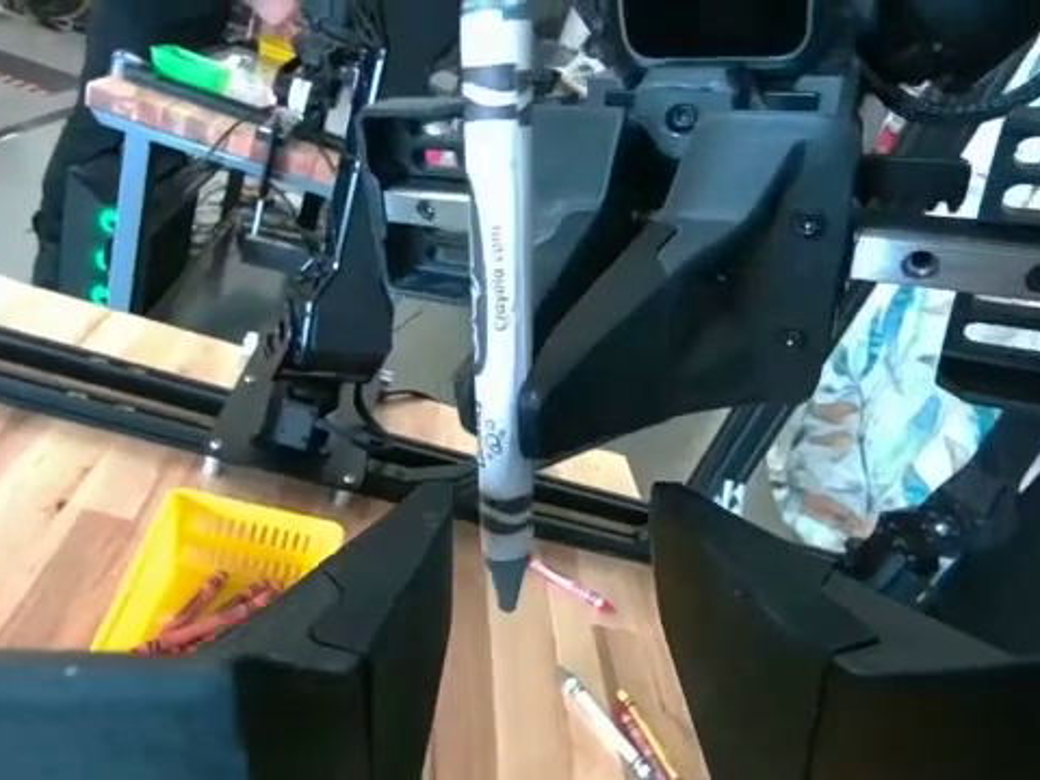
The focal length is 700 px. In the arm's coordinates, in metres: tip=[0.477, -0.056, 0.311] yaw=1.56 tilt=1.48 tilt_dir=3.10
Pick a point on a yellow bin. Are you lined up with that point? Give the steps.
Yellow bin: pixel (211, 534)
Going straight down, the gripper lands at: (538, 565)
Gap right in the image ≈ -0.116 m
Gap up in the image ≈ 0.286 m
Image right, in the arm's axes = (cos(yaw), sin(yaw)) = (cos(1.56), sin(1.56)) = (0.011, 1.000)
Image up, in the arm's axes = (-sin(yaw), cos(yaw)) = (-1.000, 0.011)
Move = gap right × image right + gap up × image up = -0.116 × (0.011, 1.000) + 0.286 × (-1.000, 0.011) = (-0.287, -0.113) m
Goal = tip + move = (0.477, -0.056) + (-0.287, -0.113) = (0.190, -0.169) m
Distance to move = √((-0.287)² + (-0.113)²) = 0.308 m
Lined up (within 0.02 m)? 0.308 ≥ 0.02, so no
